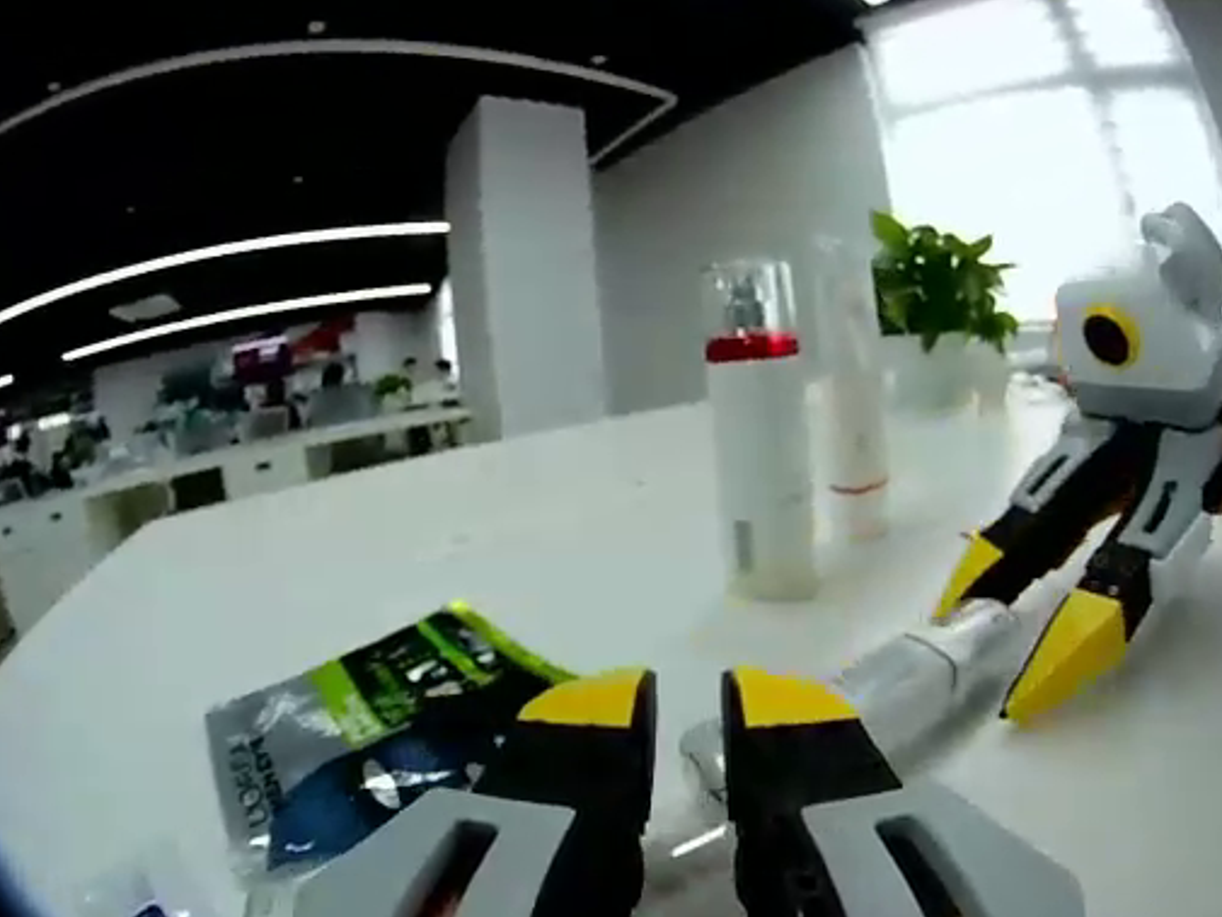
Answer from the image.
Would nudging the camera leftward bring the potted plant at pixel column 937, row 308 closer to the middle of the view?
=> No.
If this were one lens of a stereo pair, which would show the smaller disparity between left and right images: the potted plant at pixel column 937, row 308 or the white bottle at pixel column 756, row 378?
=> The potted plant.
